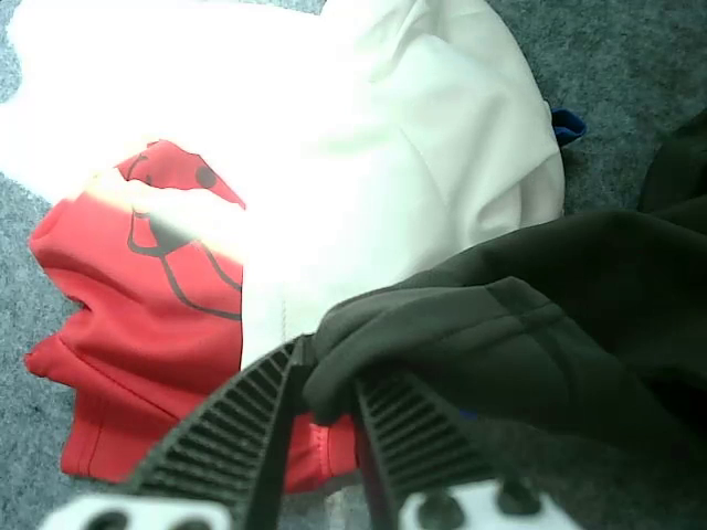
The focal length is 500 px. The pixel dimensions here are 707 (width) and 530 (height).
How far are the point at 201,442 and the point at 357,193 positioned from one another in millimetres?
113

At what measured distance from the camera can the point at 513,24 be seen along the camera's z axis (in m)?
0.263

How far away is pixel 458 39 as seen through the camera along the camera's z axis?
0.213m

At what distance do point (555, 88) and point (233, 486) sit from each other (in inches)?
9.73

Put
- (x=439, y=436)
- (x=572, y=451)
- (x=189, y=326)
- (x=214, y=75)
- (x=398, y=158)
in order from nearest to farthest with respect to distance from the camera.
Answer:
(x=439, y=436), (x=398, y=158), (x=189, y=326), (x=572, y=451), (x=214, y=75)

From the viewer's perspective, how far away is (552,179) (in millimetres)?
200

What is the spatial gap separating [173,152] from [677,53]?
0.248m

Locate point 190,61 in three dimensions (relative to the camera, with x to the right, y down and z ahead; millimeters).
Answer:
(-94, -120, 294)

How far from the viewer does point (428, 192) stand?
0.180 m

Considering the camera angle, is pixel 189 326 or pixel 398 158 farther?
pixel 189 326

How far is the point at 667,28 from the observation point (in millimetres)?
247

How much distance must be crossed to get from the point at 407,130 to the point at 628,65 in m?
0.143

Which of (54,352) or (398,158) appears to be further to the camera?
(54,352)

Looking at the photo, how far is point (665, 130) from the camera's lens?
0.242m

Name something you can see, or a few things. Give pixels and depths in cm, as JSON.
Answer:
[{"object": "red shirt", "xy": [134, 332], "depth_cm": 22.2}, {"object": "white shirt", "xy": [333, 123], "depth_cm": 19.3}]

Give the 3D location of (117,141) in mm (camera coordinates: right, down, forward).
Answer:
(-138, -73, 296)

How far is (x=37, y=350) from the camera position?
0.242 m

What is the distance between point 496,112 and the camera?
183 millimetres
